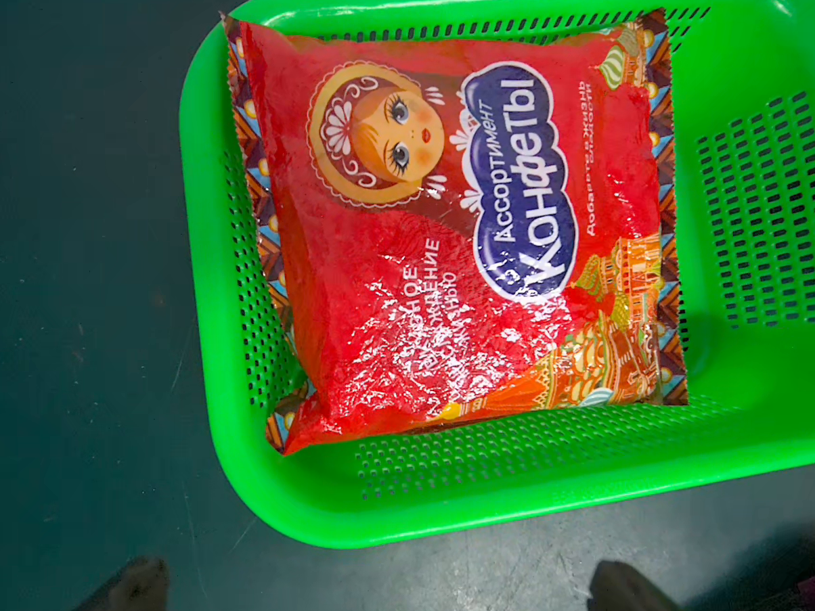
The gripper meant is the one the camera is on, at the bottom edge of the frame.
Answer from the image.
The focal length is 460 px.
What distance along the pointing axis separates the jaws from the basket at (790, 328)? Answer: 0.194m
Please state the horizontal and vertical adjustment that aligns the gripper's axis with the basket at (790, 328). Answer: 0.258m to the right, then 0.038m down
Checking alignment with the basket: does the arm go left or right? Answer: right
